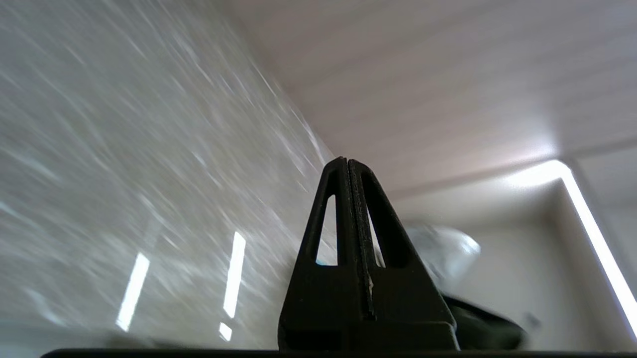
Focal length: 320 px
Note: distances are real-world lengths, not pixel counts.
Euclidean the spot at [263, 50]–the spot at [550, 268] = 1.117 meters
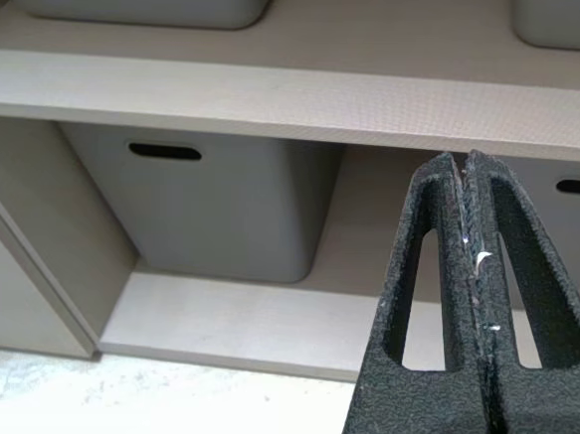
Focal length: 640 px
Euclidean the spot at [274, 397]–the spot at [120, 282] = 0.255 meters
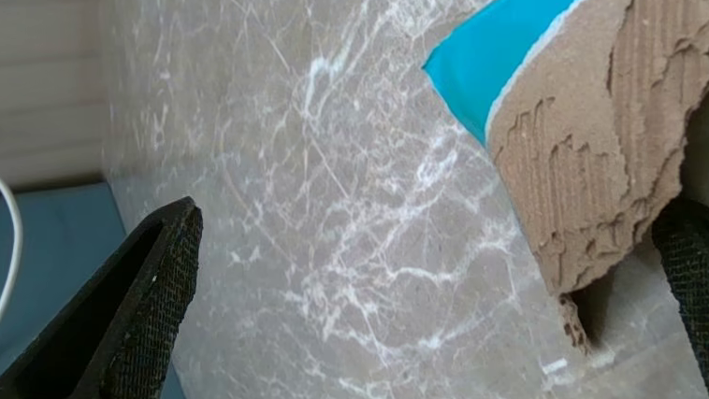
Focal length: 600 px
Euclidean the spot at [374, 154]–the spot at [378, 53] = 0.035 meters
